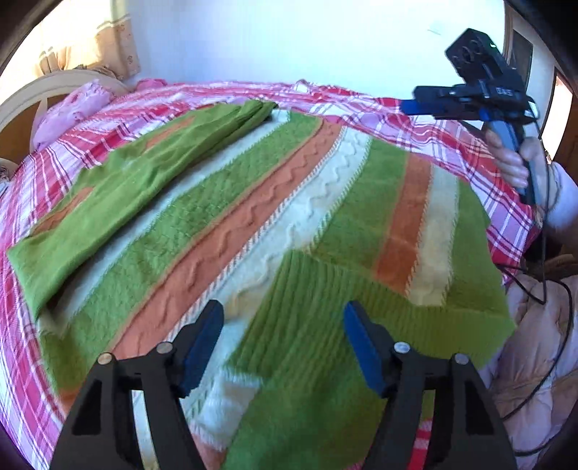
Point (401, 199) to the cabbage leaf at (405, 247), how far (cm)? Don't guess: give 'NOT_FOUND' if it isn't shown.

NOT_FOUND

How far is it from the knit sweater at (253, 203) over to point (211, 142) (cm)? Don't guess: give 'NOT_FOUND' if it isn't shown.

Around 11.5 cm

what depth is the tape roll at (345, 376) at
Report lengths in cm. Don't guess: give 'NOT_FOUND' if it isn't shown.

NOT_FOUND

